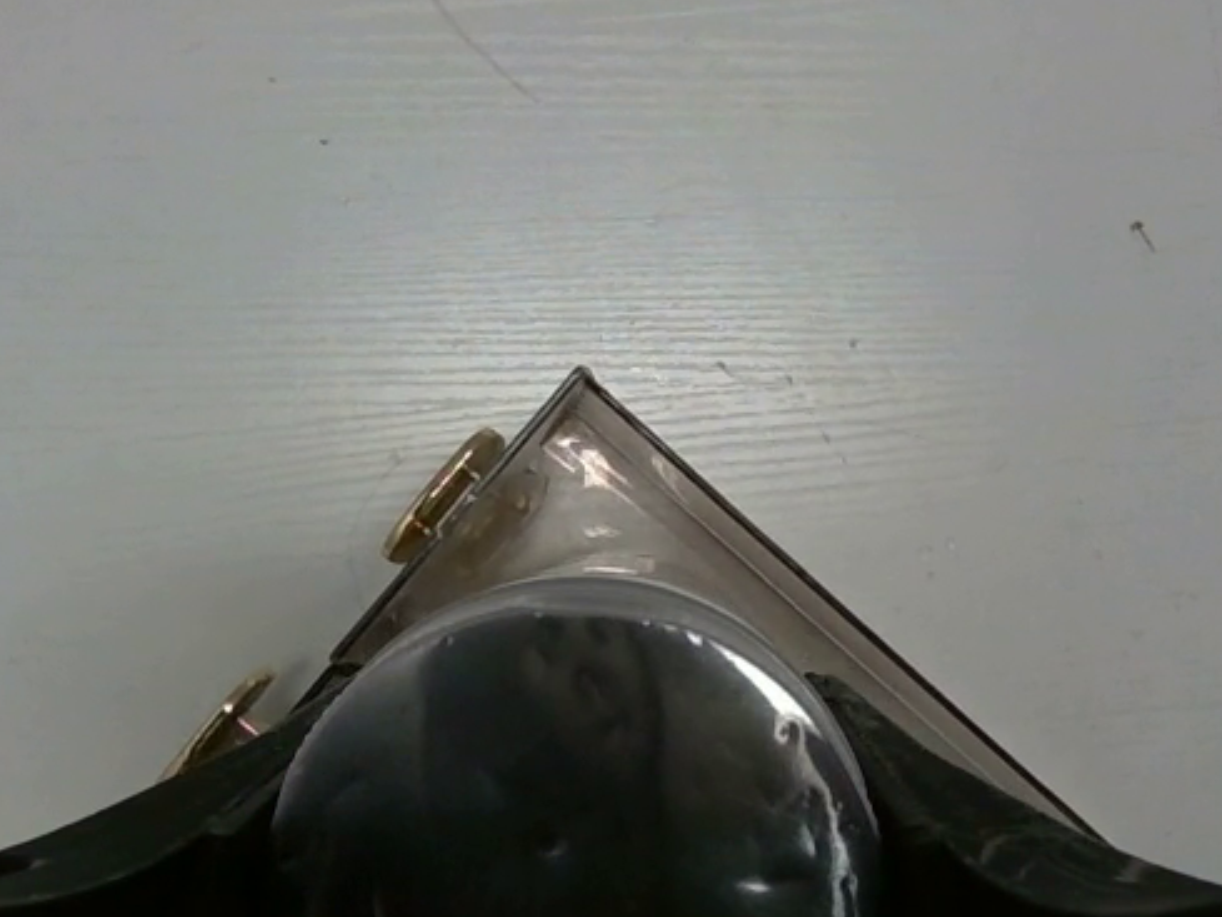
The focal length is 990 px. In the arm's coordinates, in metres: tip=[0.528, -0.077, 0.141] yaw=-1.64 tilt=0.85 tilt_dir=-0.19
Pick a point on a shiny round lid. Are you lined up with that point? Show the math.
Shiny round lid: pixel (573, 835)
Going straight down, the gripper lands at: (600, 694)
Error right in the picture ≈ -0.008 m
Error up in the picture ≈ -0.003 m
Picture right, in the arm's axes = (cos(yaw), sin(yaw)) = (cos(-1.64), sin(-1.64)) = (-0.069, -0.998)
Picture up, in the arm's axes = (-sin(yaw), cos(yaw)) = (0.998, -0.069)
Move = error right * picture right + error up * picture up = -0.008 * (-0.069, -0.998) + (-0.003) * (0.998, -0.069) = (-0.002, 0.008) m
Target = tip + move = (0.528, -0.077) + (-0.002, 0.008) = (0.526, -0.069) m
Distance to move = sqrt((-0.002)^2 + 0.008^2) = 0.008 m
Lined up (within 0.02 m)? 0.008 < 0.02, so yes
